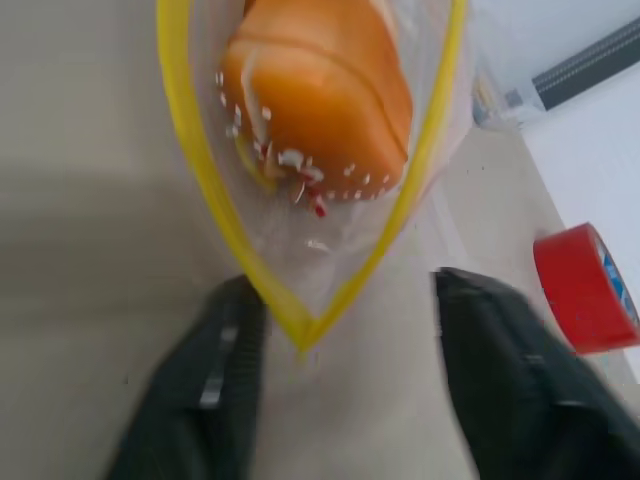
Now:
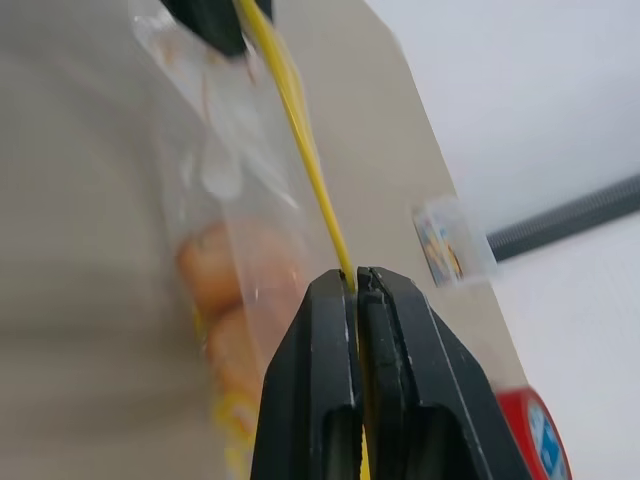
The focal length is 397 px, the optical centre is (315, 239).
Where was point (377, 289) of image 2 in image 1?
on the gripper
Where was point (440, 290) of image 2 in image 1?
[477, 128]
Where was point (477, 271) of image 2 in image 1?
[513, 107]
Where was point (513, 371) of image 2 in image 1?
[554, 220]
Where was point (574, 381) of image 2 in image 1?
[604, 233]
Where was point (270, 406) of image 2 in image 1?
on the gripper
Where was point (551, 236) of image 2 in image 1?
[575, 81]
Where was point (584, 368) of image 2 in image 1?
[615, 218]
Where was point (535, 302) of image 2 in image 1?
[558, 159]
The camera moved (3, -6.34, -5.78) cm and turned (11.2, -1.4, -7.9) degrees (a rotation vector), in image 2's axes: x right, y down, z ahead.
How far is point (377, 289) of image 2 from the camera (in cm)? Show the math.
Same point in image 1: it moves with the camera, so can't triangulate
Depth by eye ≈ 8.1 cm
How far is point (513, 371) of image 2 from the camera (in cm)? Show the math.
Same point in image 1: (554, 220)
Lens distortion: small
Without the rotation = (554, 220) rotated by (-11.2, 1.4, 7.9) degrees = (567, 333)
Shift in x = 567 - 513 = 54 px
Pixels from centre = 567 - 315 = 252 px
Depth = (focal length · move right - pixels from centre · move ahead) / shift = (397 · 3 - 252 · (-5.78)) / 54 = (1191 - (-1456.56)) / 54 = 2647.56 / 54 = 49.0 cm
